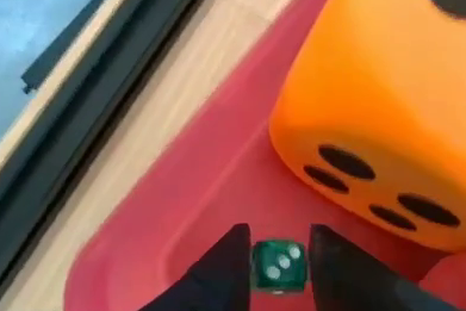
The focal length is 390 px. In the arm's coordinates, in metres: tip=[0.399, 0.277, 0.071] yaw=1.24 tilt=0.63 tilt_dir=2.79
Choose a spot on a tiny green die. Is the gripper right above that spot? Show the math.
Tiny green die: at (275, 269)
Spot straight below the gripper: (276, 242)
Error right in the image ~ -0.002 m
Error up in the image ~ -0.008 m
Image right, in the arm's axes = (cos(yaw), sin(yaw)) = (cos(1.24), sin(1.24)) = (0.325, 0.946)
Image up, in the arm's axes = (-sin(yaw), cos(yaw)) = (-0.946, 0.325)
Move = error right * image right + error up * image up = -0.002 * (0.325, 0.946) + (-0.008) * (-0.946, 0.325) = (0.007, -0.004) m
Target = tip + move = (0.399, 0.277) + (0.007, -0.004) = (0.406, 0.273) m
Length of the move = sqrt(0.007**2 + (-0.004)**2) = 0.008 m
Lined up (within 0.02 m)? 0.008 < 0.02, so yes
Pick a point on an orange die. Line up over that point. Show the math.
Orange die: at (451, 99)
Spot straight below the gripper: (276, 242)
Error right in the image ~ 0.032 m
Error up in the image ~ 0.025 m
Image right, in the arm's axes = (cos(yaw), sin(yaw)) = (cos(1.24), sin(1.24)) = (0.325, 0.946)
Image up, in the arm's axes = (-sin(yaw), cos(yaw)) = (-0.946, 0.325)
Move = error right * image right + error up * image up = 0.032 * (0.325, 0.946) + 0.025 * (-0.946, 0.325) = (-0.013, 0.038) m
Target = tip + move = (0.399, 0.277) + (-0.013, 0.038) = (0.386, 0.315) m
Length of the move = sqrt((-0.013)**2 + 0.038**2) = 0.040 m
Lined up already (within 0.02 m)? 0.040 >= 0.02, so no
